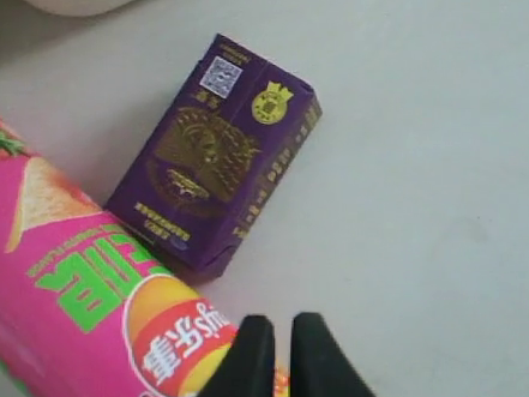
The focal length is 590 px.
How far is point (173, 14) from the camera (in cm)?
28.8
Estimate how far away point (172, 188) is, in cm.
23.2
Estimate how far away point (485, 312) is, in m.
0.235
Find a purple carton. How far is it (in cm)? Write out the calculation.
Position in the image: (217, 151)
Opposite edges: (156, 250), (277, 66)
Size in pixels = √((277 - 156)² + (250 - 66)²) = 220 px
True size ≈ 8.6 cm
Depth = focal length × true size / size in pixels = 590 × 8.6 / 220 = 23.1 cm
